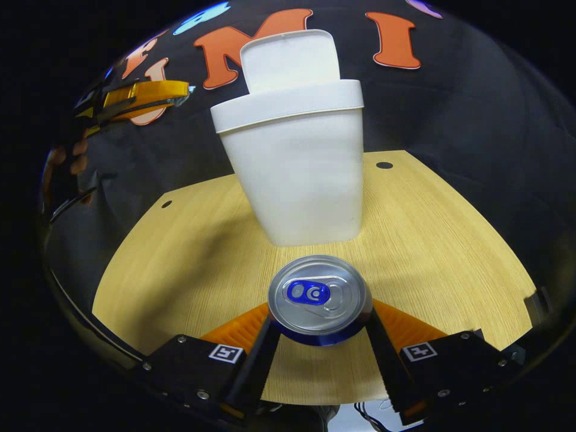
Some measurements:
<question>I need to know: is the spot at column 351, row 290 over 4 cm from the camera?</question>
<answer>yes</answer>
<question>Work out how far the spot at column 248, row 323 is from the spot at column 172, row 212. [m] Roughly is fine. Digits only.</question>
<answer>0.74</answer>
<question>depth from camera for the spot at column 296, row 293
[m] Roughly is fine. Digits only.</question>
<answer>0.11</answer>
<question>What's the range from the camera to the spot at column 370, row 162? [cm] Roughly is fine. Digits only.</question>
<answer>57</answer>
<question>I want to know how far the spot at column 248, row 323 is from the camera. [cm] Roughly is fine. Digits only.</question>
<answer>10</answer>
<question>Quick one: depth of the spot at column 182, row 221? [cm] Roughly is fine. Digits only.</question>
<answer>59</answer>
